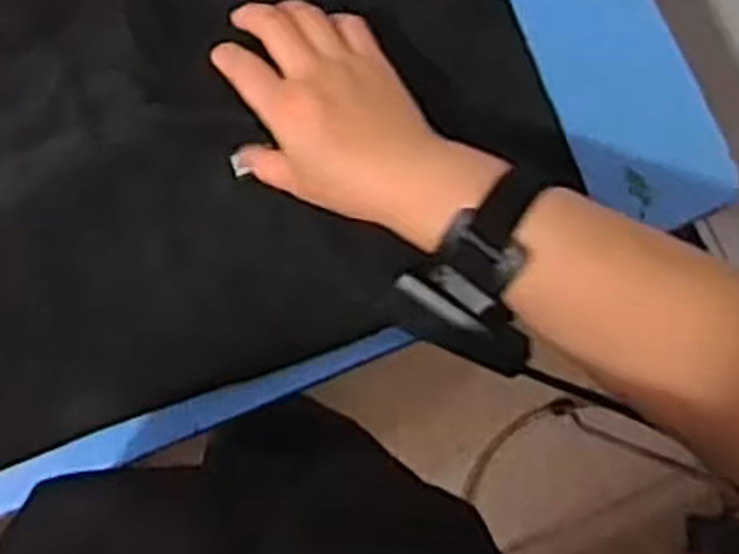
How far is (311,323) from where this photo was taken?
578 mm

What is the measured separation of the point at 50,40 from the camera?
54.5cm

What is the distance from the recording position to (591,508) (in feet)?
4.709

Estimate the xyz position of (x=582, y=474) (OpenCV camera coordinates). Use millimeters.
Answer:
(254, 246, 1432)

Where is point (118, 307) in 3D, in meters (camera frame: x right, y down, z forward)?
(-0.150, 0.018, 0.570)

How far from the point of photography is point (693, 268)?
1.411ft

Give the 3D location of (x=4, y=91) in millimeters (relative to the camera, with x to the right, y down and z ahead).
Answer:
(-215, -108, 542)

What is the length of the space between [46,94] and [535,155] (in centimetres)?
28.7

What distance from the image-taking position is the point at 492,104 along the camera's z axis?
1.975 ft

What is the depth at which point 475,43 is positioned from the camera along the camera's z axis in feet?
1.985

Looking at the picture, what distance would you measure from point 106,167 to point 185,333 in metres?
0.108

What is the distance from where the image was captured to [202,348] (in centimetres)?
57.9

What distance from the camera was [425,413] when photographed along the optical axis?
142.9cm

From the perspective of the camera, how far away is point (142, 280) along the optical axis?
1.875ft
